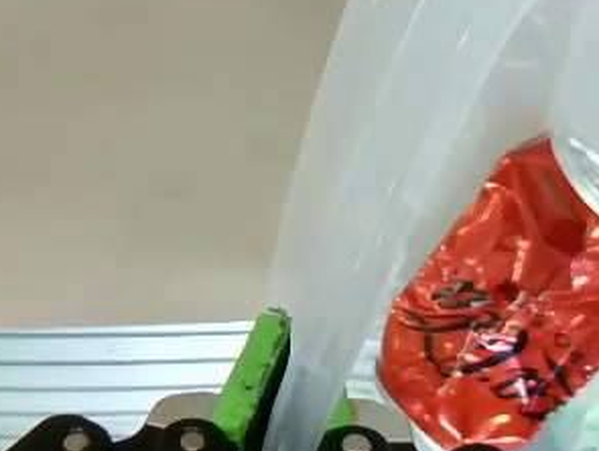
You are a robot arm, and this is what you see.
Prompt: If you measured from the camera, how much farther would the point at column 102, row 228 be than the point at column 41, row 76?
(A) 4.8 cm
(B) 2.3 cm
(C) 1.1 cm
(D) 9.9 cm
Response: (A)

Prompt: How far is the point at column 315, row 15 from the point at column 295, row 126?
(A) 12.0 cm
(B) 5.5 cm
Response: (B)

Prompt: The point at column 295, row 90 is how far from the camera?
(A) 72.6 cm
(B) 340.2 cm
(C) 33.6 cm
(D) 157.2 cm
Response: (C)

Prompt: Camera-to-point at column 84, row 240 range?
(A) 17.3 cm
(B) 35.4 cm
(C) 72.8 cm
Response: (B)

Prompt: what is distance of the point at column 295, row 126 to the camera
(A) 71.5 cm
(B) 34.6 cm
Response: (B)

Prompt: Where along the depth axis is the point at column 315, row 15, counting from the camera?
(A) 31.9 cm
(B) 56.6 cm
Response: (A)

